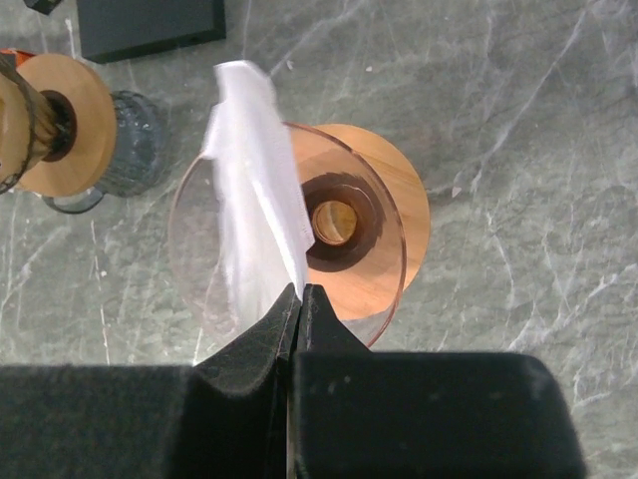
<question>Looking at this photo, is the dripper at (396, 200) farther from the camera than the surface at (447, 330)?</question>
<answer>no</answer>
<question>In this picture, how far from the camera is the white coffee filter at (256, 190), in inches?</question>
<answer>The depth is 5.1 inches.</answer>
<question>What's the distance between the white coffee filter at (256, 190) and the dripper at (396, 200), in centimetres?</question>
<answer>~13.8 centimetres</answer>
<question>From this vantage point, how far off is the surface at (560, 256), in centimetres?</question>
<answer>It's 35.5 centimetres away.</answer>
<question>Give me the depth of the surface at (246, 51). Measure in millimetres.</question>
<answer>422 millimetres or so.</answer>
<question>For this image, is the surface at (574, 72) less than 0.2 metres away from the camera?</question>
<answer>no</answer>
